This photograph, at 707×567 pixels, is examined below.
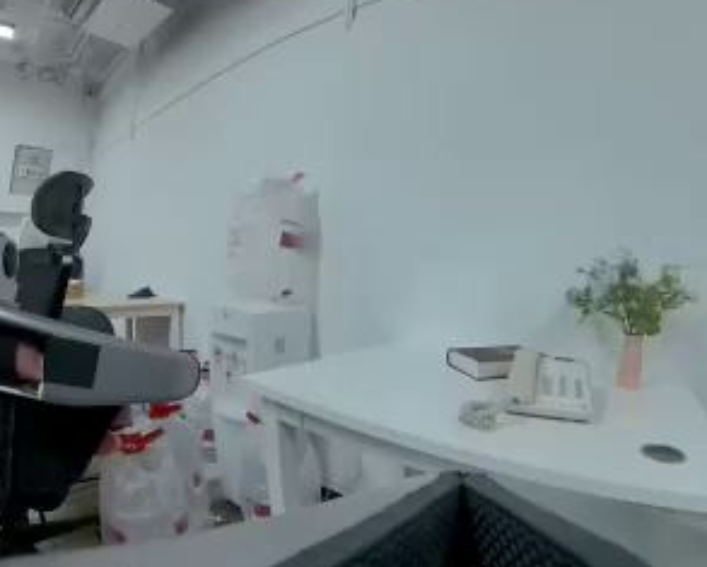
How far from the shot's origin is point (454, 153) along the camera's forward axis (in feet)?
3.606

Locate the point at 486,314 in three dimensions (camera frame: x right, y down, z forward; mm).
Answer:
(386, 92, 1019)

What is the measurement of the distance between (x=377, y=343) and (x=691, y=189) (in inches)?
42.62

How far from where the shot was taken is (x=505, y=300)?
981 mm

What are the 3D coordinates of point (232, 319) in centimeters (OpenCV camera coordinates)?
(-43.7, 12.6, 134.4)

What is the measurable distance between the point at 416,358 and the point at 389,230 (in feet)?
1.573

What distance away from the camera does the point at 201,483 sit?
1.265m

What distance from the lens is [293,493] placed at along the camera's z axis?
2.490ft

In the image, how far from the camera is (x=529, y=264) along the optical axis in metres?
0.936

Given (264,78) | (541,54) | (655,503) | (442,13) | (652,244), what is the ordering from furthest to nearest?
(264,78) > (442,13) > (541,54) > (652,244) > (655,503)

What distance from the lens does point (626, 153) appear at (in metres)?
0.758

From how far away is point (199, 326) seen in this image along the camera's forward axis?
2.134 metres

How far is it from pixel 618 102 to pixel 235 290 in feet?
4.594

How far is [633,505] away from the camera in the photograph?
0.305 meters

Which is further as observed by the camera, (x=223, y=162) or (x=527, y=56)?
(x=223, y=162)

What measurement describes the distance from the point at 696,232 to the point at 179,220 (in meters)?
2.584

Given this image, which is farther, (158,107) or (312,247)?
(158,107)

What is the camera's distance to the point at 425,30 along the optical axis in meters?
1.188

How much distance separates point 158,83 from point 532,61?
121.48 inches

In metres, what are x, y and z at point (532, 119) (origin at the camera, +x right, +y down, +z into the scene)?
(0.497, -0.495, 0.932)

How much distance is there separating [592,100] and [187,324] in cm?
231.6

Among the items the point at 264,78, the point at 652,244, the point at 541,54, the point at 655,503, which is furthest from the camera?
the point at 264,78

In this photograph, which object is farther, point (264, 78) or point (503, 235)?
point (264, 78)
